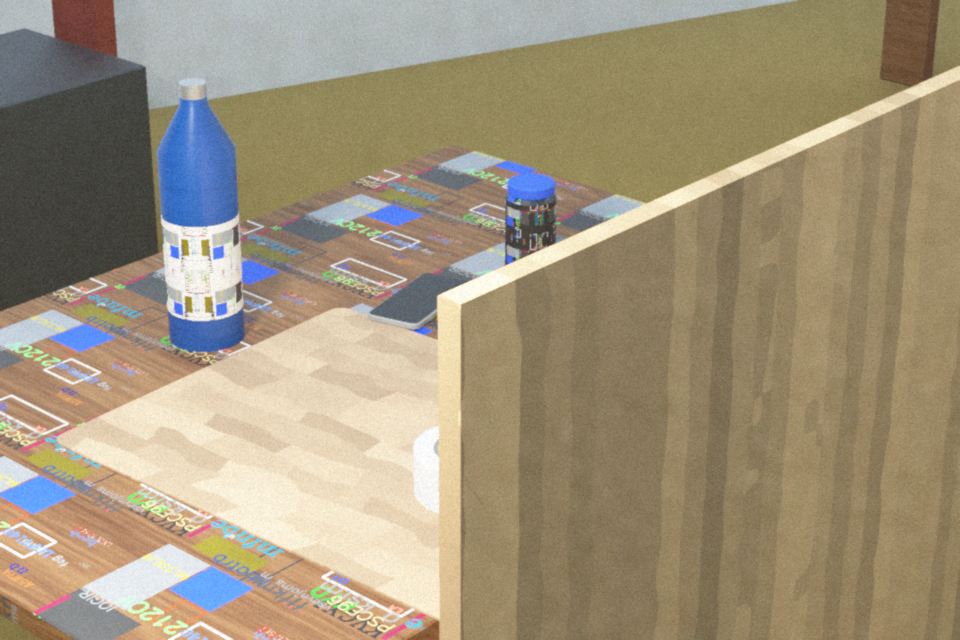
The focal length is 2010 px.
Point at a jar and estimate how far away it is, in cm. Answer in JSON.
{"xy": [529, 216], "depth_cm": 247.5}
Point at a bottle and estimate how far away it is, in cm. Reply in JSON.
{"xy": [200, 226], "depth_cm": 225.6}
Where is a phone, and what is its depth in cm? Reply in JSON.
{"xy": [414, 302], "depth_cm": 242.5}
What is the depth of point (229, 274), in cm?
229.7
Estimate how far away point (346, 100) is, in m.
5.183
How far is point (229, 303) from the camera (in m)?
2.311
